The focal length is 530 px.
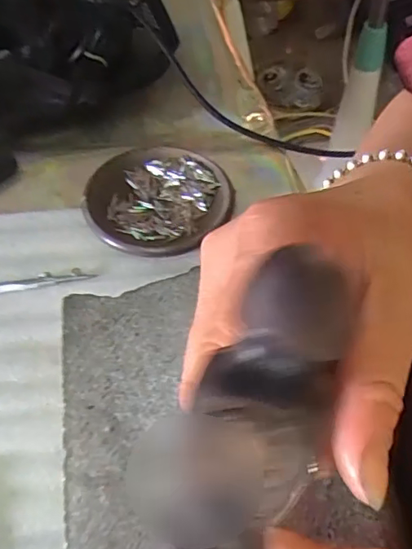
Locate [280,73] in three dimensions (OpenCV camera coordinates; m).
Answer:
(0.185, -0.493, 1.352)

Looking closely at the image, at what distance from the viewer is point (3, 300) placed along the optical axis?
1.260ft

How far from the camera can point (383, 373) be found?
0.141m

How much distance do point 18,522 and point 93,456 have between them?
7.8 centimetres

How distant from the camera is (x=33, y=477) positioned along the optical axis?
0.311 metres

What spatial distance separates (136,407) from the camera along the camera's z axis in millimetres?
278

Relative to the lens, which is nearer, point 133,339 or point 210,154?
point 133,339

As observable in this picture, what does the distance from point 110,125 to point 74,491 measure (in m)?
0.354

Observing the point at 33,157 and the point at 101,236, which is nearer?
the point at 101,236

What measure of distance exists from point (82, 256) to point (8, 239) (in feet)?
0.206

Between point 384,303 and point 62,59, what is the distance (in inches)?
17.29

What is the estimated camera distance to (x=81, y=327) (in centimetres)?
30.7

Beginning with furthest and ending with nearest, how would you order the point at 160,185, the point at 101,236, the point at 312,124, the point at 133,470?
the point at 312,124
the point at 160,185
the point at 101,236
the point at 133,470

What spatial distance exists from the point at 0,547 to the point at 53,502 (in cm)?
3.5

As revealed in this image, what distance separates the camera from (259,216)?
143 millimetres

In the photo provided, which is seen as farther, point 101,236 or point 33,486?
point 101,236

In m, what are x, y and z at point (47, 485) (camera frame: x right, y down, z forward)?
(-0.093, 0.125, 0.307)

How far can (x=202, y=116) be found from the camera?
0.518 metres

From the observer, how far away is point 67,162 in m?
0.478

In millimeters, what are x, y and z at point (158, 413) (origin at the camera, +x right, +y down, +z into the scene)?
(-25, 74, 276)

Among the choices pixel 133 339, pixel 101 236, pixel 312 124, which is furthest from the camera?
pixel 312 124

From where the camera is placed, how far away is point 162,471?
0.258m

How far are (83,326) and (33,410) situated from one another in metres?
0.074
